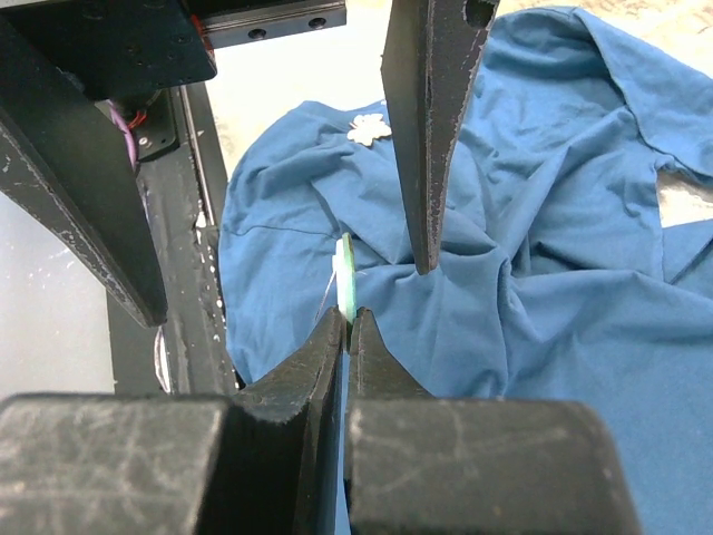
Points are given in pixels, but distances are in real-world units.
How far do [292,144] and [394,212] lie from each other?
0.474 ft

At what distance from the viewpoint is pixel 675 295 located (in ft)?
0.961

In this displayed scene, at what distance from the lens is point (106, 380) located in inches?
15.71

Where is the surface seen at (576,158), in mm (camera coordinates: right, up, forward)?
(175, 88, 361)

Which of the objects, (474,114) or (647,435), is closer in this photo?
(647,435)

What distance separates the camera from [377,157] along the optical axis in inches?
14.64

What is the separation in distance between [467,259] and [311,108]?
0.917 ft

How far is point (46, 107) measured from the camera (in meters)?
0.105

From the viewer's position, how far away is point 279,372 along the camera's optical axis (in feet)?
0.295

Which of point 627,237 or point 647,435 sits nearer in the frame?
point 647,435

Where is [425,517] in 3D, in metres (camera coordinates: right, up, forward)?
(0.004, -0.017, 0.029)

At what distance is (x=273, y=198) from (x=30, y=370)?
0.956 ft

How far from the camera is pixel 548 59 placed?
1.314 feet

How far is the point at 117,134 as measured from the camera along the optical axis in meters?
0.140

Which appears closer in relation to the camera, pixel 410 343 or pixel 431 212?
pixel 431 212

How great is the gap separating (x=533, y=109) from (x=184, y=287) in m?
0.369

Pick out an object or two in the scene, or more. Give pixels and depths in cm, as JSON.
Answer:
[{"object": "cloth", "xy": [557, 223], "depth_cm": 35.1}, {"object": "thin pale green round brooch", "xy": [345, 273], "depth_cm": 13.9}]

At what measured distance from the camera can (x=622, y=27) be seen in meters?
0.423
